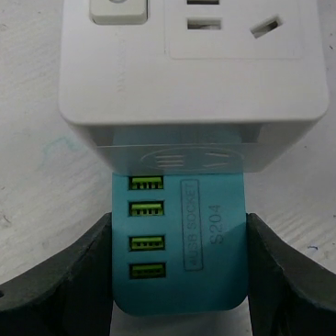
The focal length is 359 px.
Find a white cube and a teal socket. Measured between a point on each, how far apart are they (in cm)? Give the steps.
White cube: at (192, 30), depth ≈ 7.9 cm
Teal socket: at (177, 242), depth ≈ 12.6 cm
Gap in the image plane ≈ 5.8 cm
Depth gap = 12.6 − 7.9 = 4.7 cm
Straight-line distance = √(gap in the image plane² + depth gap²) = √(5.8² + 4.7²) = 7.5 cm
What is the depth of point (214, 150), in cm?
9.8
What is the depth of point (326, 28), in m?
0.20
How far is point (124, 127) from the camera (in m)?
0.08
